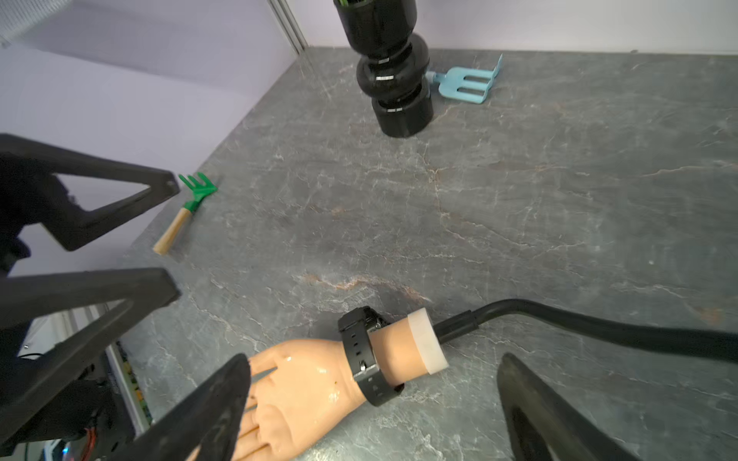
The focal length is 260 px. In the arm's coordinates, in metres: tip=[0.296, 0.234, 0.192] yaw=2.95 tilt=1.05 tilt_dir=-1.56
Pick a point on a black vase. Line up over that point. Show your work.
Black vase: pixel (378, 23)
Where the gripper would land: (434, 388)
Gap right in the picture ≈ -0.006 m
Gap up in the picture ≈ 0.332 m
Picture right, in the arm's axes = (cos(yaw), sin(yaw)) = (cos(2.95), sin(2.95)) = (-0.982, 0.190)
Picture up, in the arm's axes = (-sin(yaw), cos(yaw)) = (-0.190, -0.982)
Move = gap right × picture right + gap up × picture up = -0.006 × (-0.982, 0.190) + 0.332 × (-0.190, -0.982) = (-0.057, -0.327) m
New position = tip + move = (0.296, 0.234) + (-0.057, -0.327) = (0.239, -0.093) m
Length of the move = √((-0.057)² + (-0.327)²) = 0.332 m
Lined up before the move (within 0.02 m)? 0.332 ≥ 0.02, so no
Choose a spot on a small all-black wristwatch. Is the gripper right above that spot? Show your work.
Small all-black wristwatch: pixel (380, 389)
Where the gripper would land: (434, 388)
Gap right in the picture ≈ -0.032 m
Gap up in the picture ≈ -0.003 m
Picture right, in the arm's axes = (cos(yaw), sin(yaw)) = (cos(2.95), sin(2.95)) = (-0.982, 0.190)
Picture up, in the arm's axes = (-sin(yaw), cos(yaw)) = (-0.190, -0.982)
Move = gap right × picture right + gap up × picture up = -0.032 × (-0.982, 0.190) + (-0.003) × (-0.190, -0.982) = (0.032, -0.003) m
New position = tip + move = (0.296, 0.234) + (0.032, -0.003) = (0.328, 0.231) m
Length of the move = √(0.032² + (-0.003)²) = 0.032 m
Lined up (within 0.02 m)? 0.032 ≥ 0.02, so no
